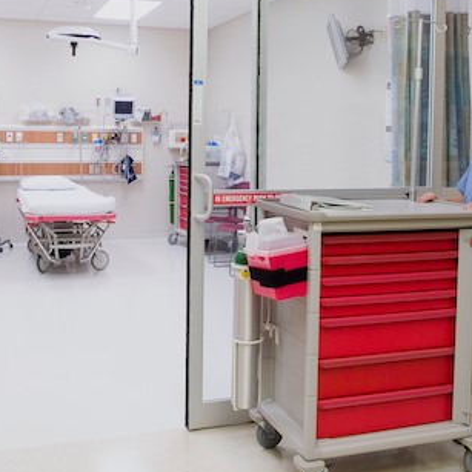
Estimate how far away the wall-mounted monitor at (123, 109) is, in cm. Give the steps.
Edges: (123, 97), (123, 120)
Actual size ≈ 27.7 cm
Apparent size = 120 − 97 = 23 px
Focal length ≈ 750 px
Depth = focal length × actual size ÷ apparent size = 750 × 27.7 ÷ 23 = 903.3 cm
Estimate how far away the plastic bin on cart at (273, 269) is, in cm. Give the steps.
Edges: (275, 228), (275, 300)
Actual size ≈ 25.7 cm
Apparent size = 300 − 228 = 72 px
Depth = focal length × actual size ÷ apparent size = 750 × 25.7 ÷ 72 = 267.7 cm
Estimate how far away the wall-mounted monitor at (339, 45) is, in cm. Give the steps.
Edges: (331, 15), (344, 67)
Actual size ≈ 25.3 cm
Apparent size = √((344 − 331)² + (67 − 15)²) = 54 px
Depth = focal length × actual size ÷ apparent size = 750 × 25.3 ÷ 54 = 351.4 cm
